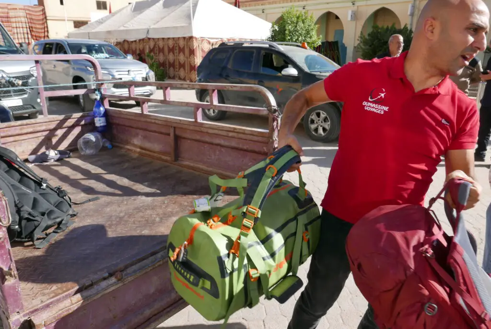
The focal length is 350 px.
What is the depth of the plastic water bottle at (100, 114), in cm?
391.0
